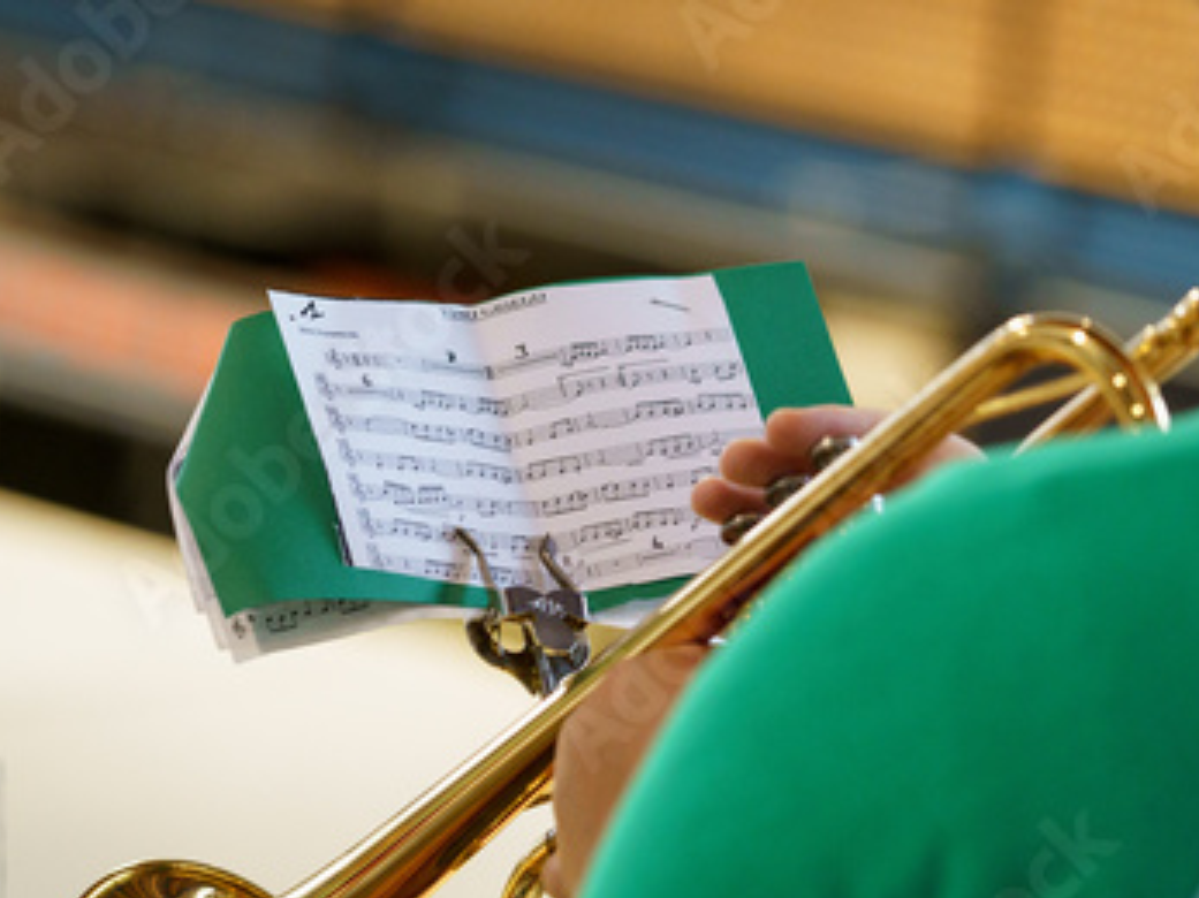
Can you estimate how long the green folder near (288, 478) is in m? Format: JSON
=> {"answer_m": 0.24}
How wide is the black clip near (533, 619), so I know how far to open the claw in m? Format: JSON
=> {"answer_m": 0.04}
